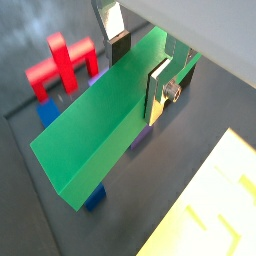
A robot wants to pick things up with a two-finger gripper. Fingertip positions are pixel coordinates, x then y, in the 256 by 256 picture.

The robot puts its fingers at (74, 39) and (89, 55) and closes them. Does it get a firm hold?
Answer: No

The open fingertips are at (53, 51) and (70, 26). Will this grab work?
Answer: No

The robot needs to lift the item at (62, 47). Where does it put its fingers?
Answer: [[49, 61], [70, 49]]

